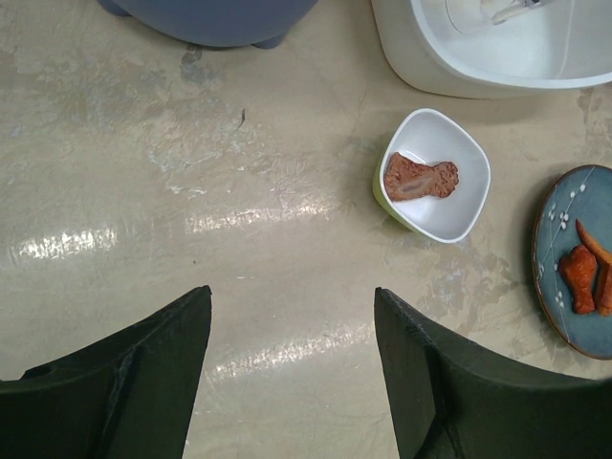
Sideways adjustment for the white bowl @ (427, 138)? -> 4.5 in to the right.
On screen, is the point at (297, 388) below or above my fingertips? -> Below.
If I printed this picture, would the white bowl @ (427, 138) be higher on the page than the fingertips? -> Yes.
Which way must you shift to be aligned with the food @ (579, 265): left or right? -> Right.
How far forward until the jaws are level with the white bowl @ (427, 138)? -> 8.2 in.
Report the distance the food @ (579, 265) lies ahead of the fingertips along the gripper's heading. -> 5.8 in.
